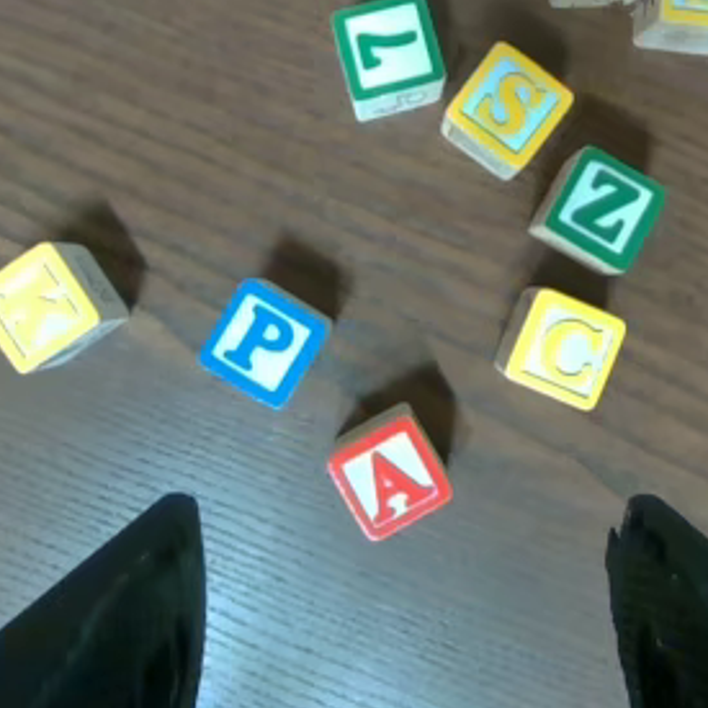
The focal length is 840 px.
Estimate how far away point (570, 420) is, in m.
0.28
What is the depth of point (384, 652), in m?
0.28
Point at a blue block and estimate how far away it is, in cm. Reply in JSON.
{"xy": [269, 338], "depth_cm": 25.5}
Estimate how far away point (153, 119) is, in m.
0.29
